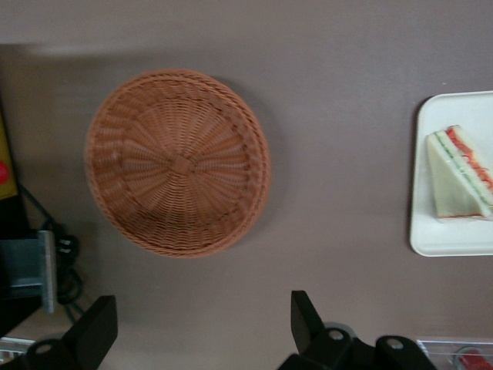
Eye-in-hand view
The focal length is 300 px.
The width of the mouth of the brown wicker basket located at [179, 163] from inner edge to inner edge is 27.3 centimetres.
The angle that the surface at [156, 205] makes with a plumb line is 90 degrees.
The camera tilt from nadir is 13 degrees.
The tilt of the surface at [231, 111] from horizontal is 63 degrees.
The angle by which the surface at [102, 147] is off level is 59 degrees.
